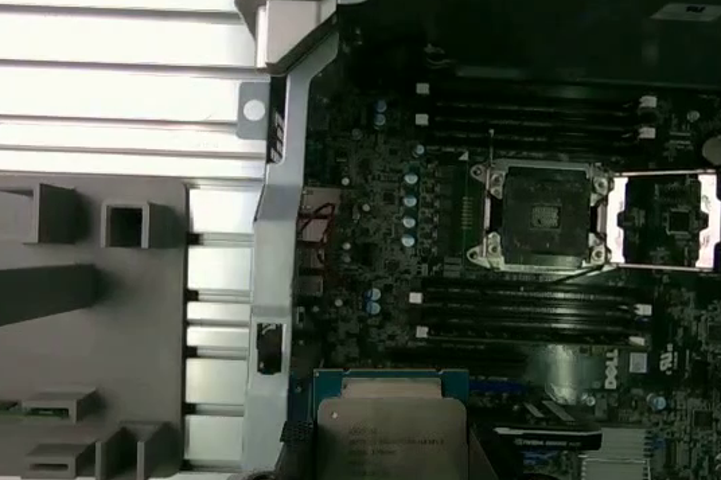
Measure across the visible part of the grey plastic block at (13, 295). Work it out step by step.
Real size: about 2.9 cm
Edges: (11, 269), (15, 321)
Apparent size = sqrt((15 - 11)^2 + (321 - 269)^2) = 52 px
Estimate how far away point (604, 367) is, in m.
0.357
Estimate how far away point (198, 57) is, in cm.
37.9
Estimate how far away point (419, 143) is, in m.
0.357
